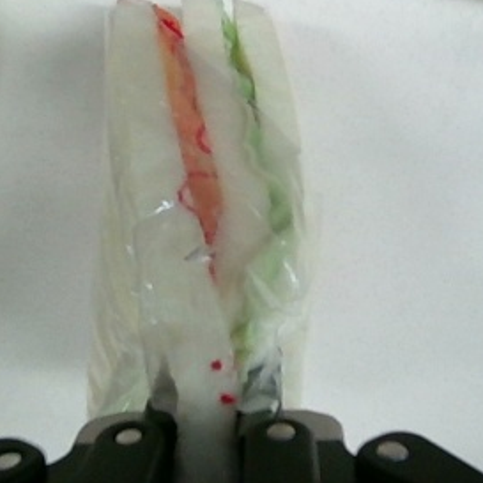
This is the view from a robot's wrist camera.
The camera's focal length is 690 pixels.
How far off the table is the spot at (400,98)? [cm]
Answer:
0.0 centimetres
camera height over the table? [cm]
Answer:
26.1 centimetres
